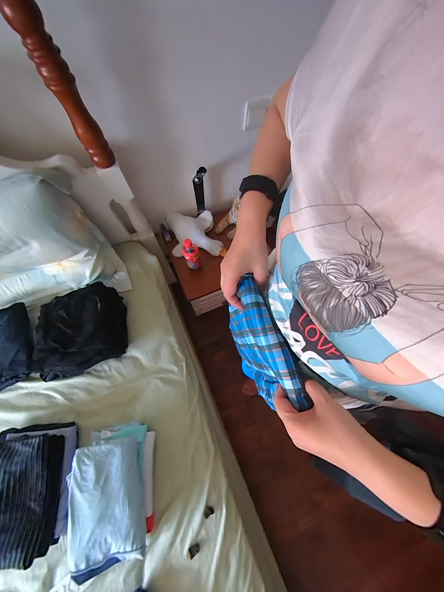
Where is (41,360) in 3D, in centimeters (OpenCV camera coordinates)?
(-52.8, 18.8, 59.1)

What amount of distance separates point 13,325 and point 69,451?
0.427 metres

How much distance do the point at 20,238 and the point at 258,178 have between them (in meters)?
0.625

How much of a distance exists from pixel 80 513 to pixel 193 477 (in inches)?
10.64

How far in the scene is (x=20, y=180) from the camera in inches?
18.70

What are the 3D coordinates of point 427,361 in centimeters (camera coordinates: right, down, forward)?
(13.5, 4.3, 13.3)

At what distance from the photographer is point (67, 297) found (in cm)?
64.6

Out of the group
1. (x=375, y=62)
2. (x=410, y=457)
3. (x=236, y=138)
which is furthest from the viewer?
(x=236, y=138)

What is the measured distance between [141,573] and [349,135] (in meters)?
0.952

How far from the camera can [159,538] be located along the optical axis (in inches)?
21.14

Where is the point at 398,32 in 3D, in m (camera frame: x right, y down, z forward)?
(0.110, -0.164, 0.126)

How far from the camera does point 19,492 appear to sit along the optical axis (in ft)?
1.594

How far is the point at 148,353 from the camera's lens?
2.275ft

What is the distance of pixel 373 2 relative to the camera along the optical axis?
0.130 meters

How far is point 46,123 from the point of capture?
50.5 centimetres

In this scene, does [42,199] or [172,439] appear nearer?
[42,199]

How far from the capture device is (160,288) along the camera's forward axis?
0.807 meters

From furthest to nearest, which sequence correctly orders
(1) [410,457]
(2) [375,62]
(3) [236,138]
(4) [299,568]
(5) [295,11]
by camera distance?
(4) [299,568] → (3) [236,138] → (5) [295,11] → (1) [410,457] → (2) [375,62]

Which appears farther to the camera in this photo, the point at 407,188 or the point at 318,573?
the point at 318,573

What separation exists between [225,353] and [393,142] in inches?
44.51

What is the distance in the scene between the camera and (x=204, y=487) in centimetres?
57.7

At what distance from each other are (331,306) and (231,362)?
1048mm

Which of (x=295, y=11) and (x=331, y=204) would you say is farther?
(x=295, y=11)
